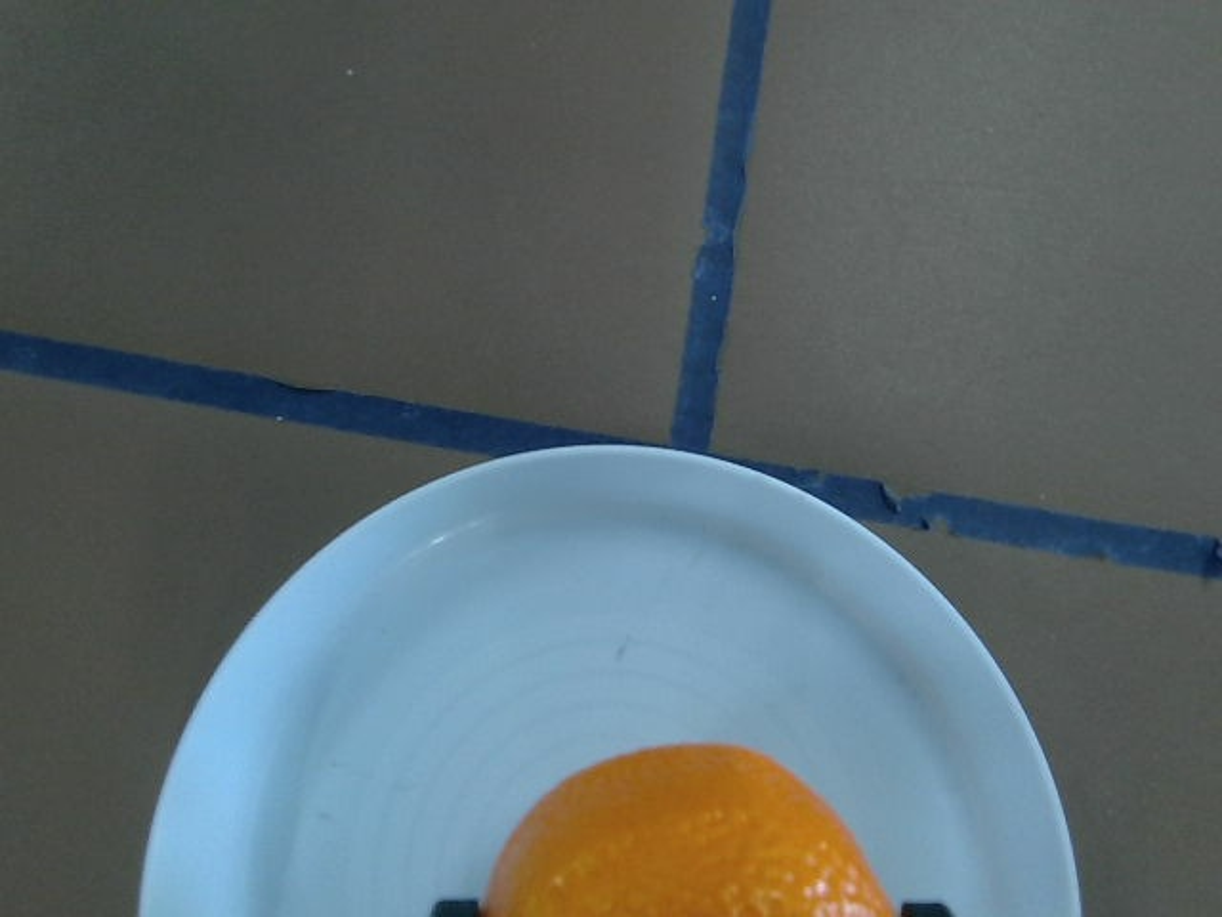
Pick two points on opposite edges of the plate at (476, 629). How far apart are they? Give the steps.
Physical size ≈ 18.1 cm
Edges: (210, 682), (1005, 682)
Size in the image = 1005 - 210 = 795 px
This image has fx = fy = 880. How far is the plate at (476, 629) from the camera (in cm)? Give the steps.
Distance from the camera = focal length * physical size / size in the image = 880 * 18.1 / 795 = 20.0 cm
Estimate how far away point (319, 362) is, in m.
0.230
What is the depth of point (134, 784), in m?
0.213
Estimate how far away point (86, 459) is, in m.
0.226
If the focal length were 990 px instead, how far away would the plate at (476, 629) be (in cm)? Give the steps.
Distance from the camera = focal length * physical size / size in the image = 990 * 18.1 / 795 = 22.5 cm
